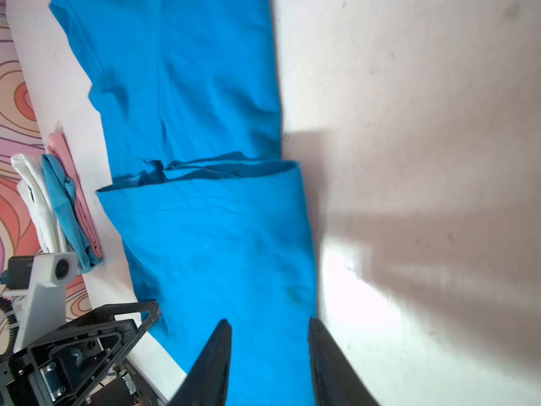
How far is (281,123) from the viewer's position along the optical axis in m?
0.111

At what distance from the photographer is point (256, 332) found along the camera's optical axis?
15.2cm

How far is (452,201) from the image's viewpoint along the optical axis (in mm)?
80

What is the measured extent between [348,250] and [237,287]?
7.7cm

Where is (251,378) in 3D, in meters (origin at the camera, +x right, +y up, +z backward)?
(-0.014, -0.124, -0.172)

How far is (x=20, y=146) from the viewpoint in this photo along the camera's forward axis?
54.4 cm

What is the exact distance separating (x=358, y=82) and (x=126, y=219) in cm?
22.7

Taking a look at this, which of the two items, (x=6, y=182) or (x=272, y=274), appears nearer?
(x=272, y=274)

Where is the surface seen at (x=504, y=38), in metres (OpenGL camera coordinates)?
(0.066, 0.043, -0.065)

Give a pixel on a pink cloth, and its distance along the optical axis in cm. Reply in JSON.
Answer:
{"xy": [84, 214], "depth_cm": 39.5}

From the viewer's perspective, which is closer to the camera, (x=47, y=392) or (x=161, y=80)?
(x=161, y=80)

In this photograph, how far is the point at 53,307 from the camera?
9.21 inches

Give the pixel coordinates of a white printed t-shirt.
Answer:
[34, 196]

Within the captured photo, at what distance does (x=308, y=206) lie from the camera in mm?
115

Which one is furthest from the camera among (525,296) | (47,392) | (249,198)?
(47,392)

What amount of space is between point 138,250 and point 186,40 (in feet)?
0.632

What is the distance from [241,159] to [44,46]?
467mm

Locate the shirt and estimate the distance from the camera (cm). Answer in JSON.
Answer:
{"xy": [208, 229], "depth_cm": 14.6}

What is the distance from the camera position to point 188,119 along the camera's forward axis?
13.4cm

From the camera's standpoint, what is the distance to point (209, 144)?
0.130 metres
